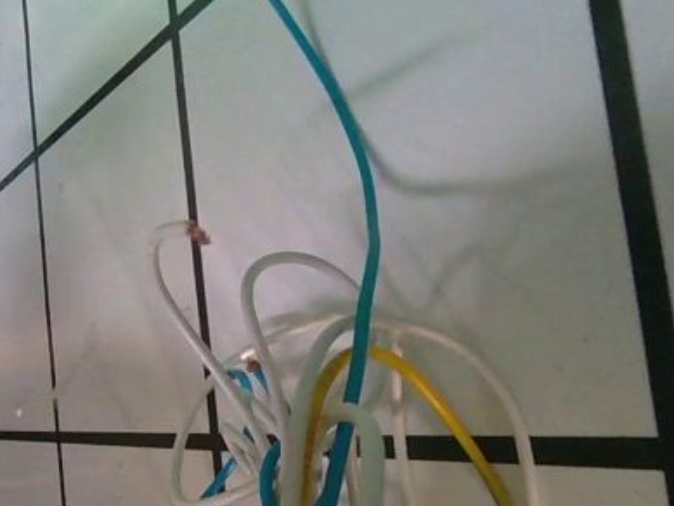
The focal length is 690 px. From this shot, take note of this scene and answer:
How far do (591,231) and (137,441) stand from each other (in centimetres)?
13.7

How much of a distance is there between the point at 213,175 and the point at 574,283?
0.291 ft

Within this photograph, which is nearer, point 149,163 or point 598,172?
point 598,172

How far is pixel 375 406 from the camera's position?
0.117 metres

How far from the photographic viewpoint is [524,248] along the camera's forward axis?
0.319ft

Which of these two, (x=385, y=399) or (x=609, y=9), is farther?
(x=385, y=399)

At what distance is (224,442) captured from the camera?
0.490 ft

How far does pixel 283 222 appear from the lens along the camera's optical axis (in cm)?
13.6

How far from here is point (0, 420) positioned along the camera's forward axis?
10.65 inches

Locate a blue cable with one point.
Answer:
(369, 227)

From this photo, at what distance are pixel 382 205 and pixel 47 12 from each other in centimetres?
17.1

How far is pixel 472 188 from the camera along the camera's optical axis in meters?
0.104

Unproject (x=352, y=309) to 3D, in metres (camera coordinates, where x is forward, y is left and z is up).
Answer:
(0.121, -0.003, -0.010)

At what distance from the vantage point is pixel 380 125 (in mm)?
117

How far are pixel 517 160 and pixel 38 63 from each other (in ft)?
0.646

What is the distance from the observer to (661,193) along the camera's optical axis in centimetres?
8.4

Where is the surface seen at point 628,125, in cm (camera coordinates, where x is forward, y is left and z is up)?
(8.7, -3.5, 1.5)

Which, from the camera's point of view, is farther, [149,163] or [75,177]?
[75,177]
